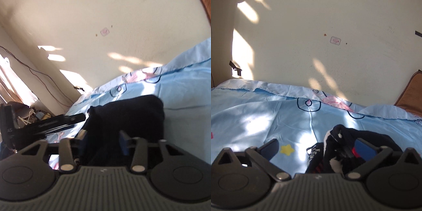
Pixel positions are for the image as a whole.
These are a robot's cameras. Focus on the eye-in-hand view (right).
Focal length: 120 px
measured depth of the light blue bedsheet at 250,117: 26 cm.
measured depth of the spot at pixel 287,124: 27 cm.
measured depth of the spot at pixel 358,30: 33 cm.
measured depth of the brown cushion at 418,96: 42 cm.
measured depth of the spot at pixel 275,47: 36 cm.
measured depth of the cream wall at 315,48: 37 cm.
